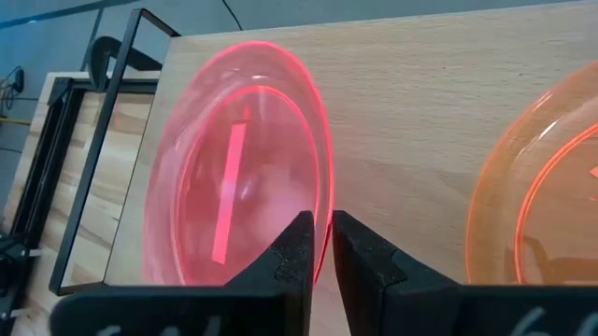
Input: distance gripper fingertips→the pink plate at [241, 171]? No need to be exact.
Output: about 9 cm
